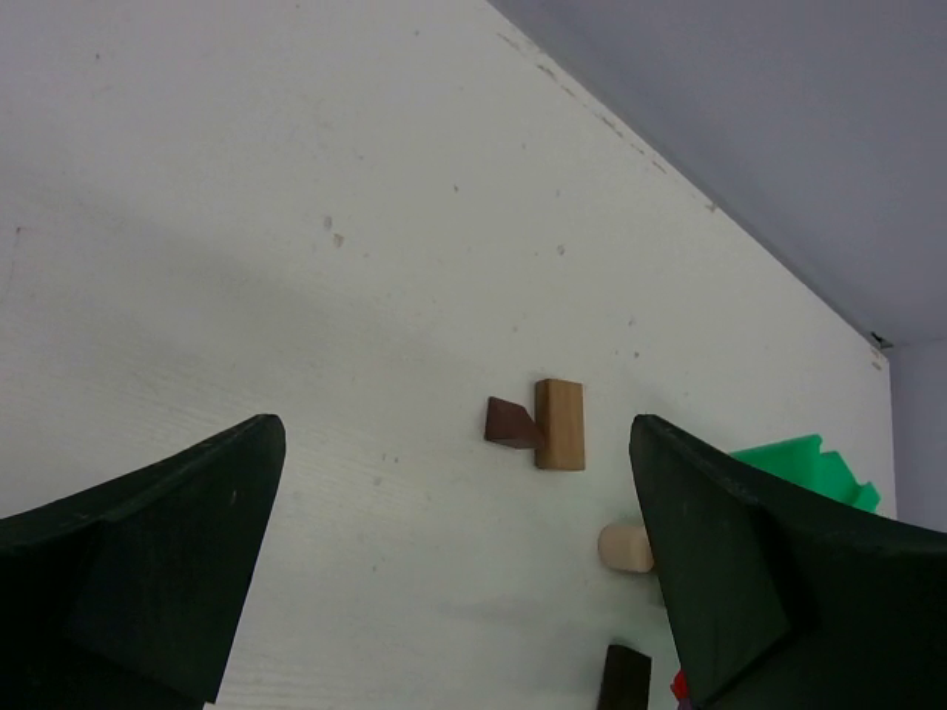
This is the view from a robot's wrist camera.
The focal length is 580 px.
**Question:** Trimming the image upward from its lower edge, which of the dark brown wedge or the dark block @ (625, 679) is the last to be trimmed off?
**Answer:** the dark brown wedge

**Question:** Would a leftward sideways sweep of the gripper, in the camera's view, be the direction that could clip the dark block @ (625, 679)?
**Answer:** no

**Question:** Measured horizontally, which side edge of the photo is a longer distance from the dark block @ (625, 679): left or right?
**Answer:** left

